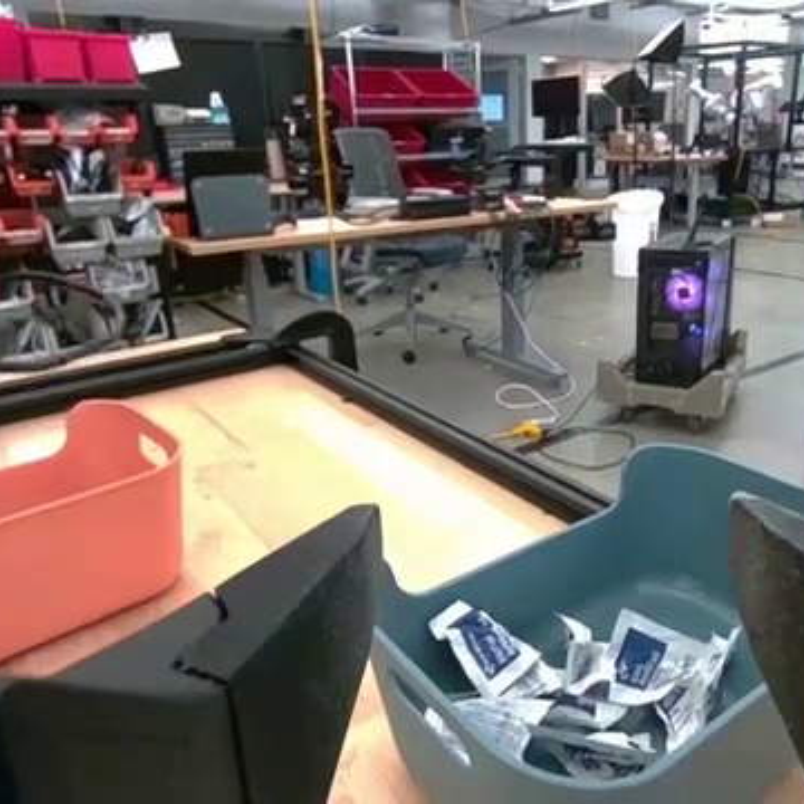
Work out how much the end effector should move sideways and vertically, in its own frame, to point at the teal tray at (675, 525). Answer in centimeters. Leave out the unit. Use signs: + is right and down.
9.2, 13.5
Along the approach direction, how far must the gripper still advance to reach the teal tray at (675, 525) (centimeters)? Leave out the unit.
23.6
